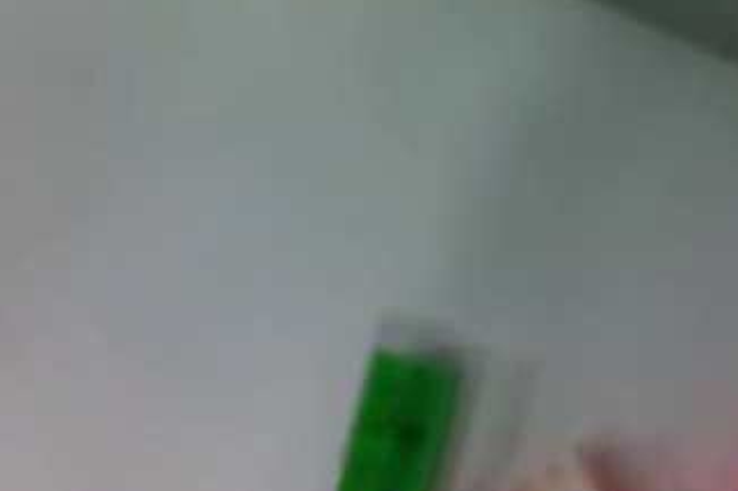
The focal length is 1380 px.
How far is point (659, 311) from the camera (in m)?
0.255
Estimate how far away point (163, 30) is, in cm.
30.9
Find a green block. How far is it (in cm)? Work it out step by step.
Location: (412, 391)
Endpoints: (351, 427), (447, 451)
Apparent size = √((447 − 351)² + (451 − 427)²) = 99 px
True size ≈ 1.9 cm
Depth = focal length × true size / apparent size = 1380 × 1.9 / 99 = 26.5 cm
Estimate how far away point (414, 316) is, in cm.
27.2
